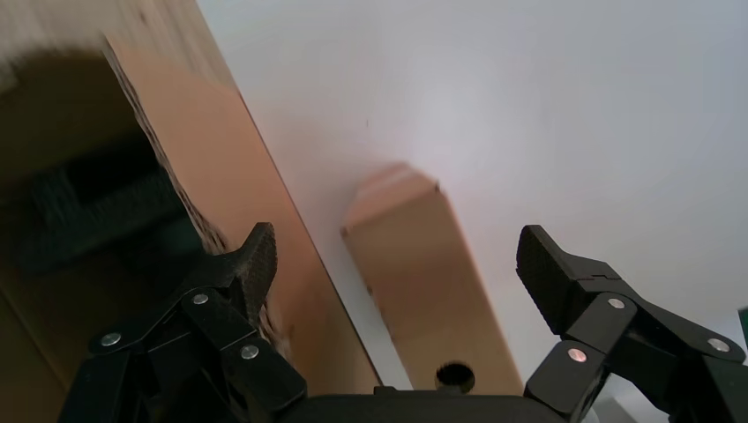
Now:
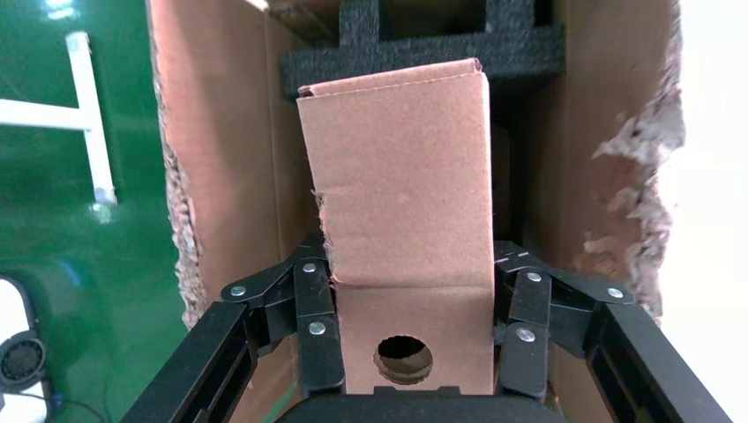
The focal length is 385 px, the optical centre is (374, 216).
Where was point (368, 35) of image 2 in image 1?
[69, 203]
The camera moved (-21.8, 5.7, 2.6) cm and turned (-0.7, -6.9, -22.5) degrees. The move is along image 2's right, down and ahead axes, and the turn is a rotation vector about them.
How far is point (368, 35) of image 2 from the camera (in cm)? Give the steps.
In image 1: (69, 203)
Lens distortion: small
Corrected for the turn = (69, 203) rotated by (0.7, 6.9, 22.5) degrees = (163, 101)
Shift in x = 163 - 368 = -205 px
Pixels from centre = 163 - 374 = -211 px
Depth = (focal length × move right - pixels from centre × move ahead) / shift = (385 × (-21.8) - (-211) × 2.6) / (-205) = (-8393 - (-548.6)) / (-205) = -7844.4 / (-205) = 38.3 cm
